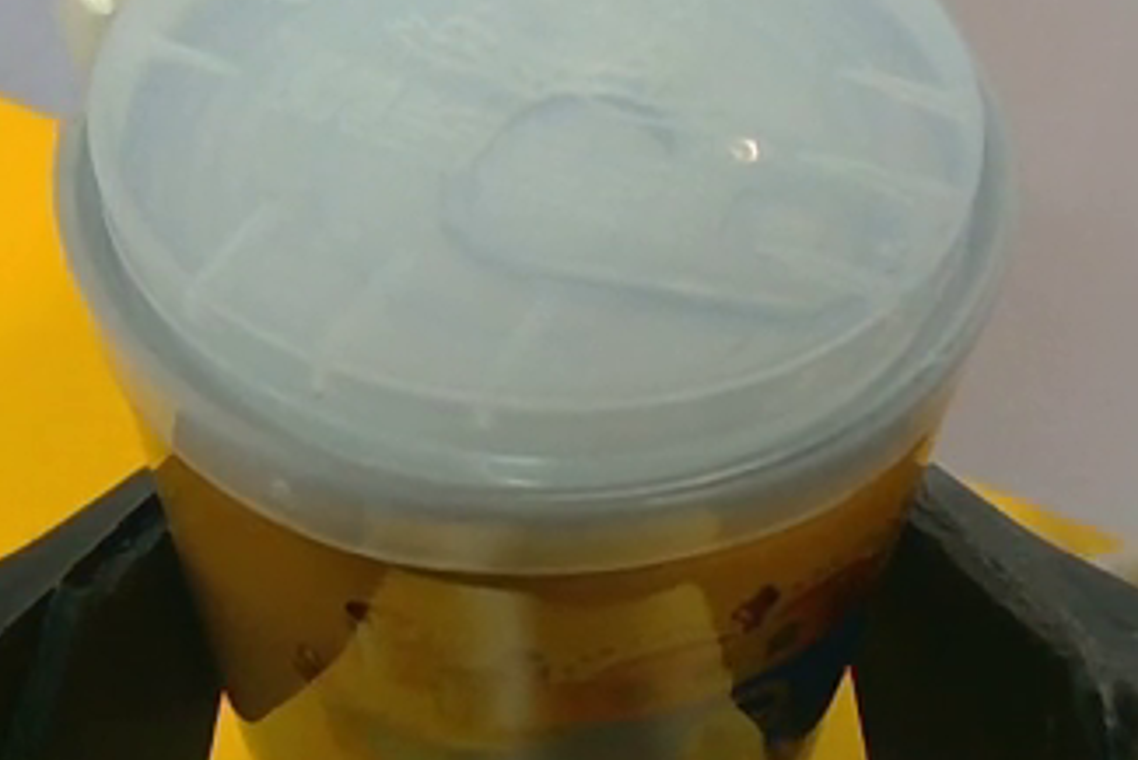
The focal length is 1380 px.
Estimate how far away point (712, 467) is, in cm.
7.6
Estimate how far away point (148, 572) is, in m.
0.113
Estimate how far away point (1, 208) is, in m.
0.286
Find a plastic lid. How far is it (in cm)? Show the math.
Position in the image: (547, 166)
Endpoints: (101, 210), (989, 121)
Span in the image = sqrt((989 - 101)^2 + (210 - 121)^2) = 892 px
Physical span ≈ 5.7 cm
Distance from the camera = focal length * physical span / span in the image = 1380 * 5.7 / 892 = 8.8 cm
